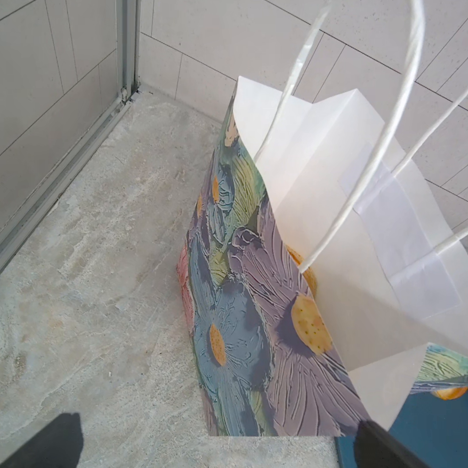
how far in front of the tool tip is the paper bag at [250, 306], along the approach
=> 10.5 cm from the fingertips.
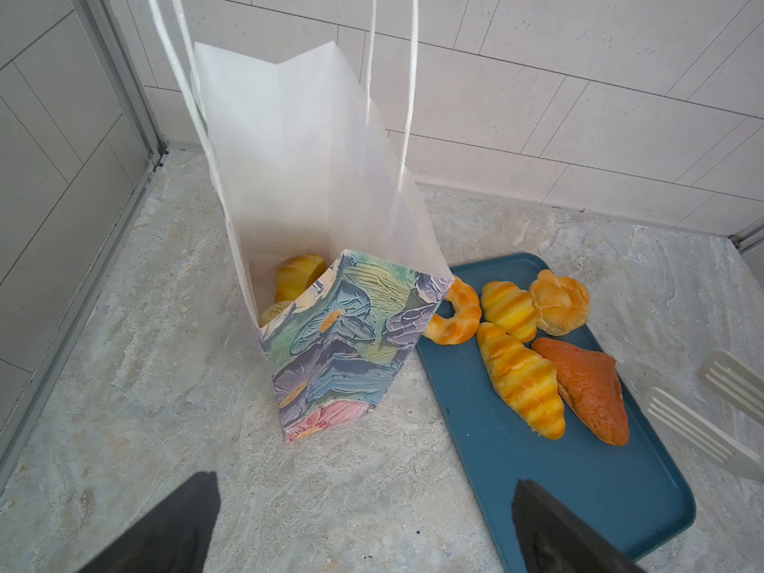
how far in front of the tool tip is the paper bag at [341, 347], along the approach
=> 12.4 cm from the fingertips.
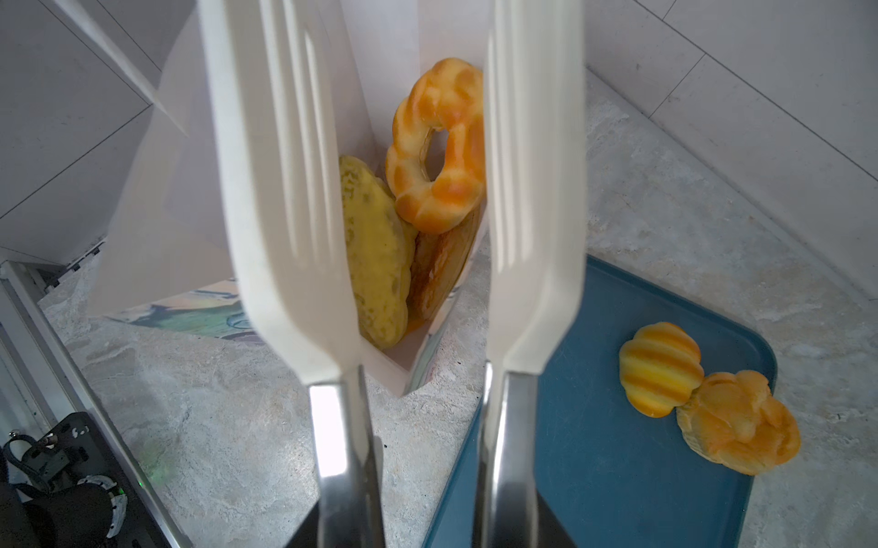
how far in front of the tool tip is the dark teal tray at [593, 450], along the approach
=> 15.5 cm from the fingertips.
